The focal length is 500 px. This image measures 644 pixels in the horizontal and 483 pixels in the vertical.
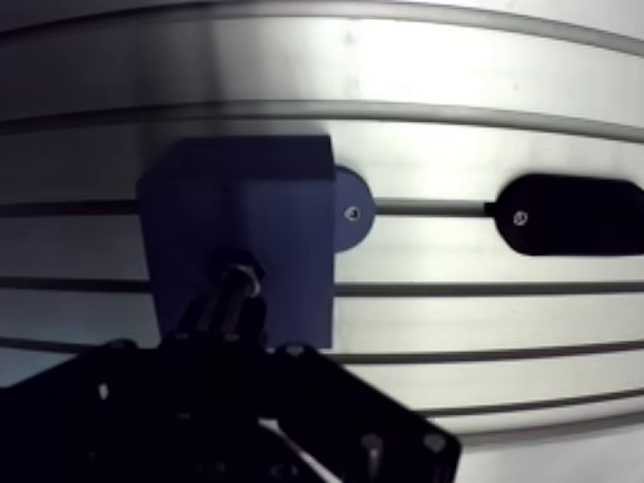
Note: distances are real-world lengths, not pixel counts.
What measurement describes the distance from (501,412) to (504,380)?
0.111 feet

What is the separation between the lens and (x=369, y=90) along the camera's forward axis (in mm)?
227

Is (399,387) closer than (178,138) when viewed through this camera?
No

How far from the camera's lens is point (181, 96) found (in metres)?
0.226

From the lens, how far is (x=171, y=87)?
22.4 centimetres

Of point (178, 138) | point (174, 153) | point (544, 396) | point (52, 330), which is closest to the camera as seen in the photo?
point (174, 153)

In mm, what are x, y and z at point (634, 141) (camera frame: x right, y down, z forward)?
(179, -58, 238)

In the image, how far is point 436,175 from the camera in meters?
0.246

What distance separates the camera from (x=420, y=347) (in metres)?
0.293

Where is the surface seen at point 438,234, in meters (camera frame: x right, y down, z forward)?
(0.063, -0.004, 0.261)

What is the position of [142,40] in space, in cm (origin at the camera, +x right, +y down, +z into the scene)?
(-8.7, -9.8, 21.4)

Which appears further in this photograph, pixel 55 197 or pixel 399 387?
pixel 399 387

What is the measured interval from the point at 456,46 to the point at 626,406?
312mm

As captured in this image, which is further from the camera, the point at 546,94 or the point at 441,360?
the point at 441,360

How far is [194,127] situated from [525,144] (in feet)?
0.553

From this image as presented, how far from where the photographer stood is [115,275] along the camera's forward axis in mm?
269

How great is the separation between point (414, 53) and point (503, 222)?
0.099 m

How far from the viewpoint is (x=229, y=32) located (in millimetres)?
214

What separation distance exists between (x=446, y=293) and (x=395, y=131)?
0.334ft

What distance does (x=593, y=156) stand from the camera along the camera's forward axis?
240mm

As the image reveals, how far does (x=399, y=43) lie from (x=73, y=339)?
0.865 feet

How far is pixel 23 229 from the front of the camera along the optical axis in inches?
10.06

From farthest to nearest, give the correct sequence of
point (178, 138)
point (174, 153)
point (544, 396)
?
point (544, 396), point (178, 138), point (174, 153)
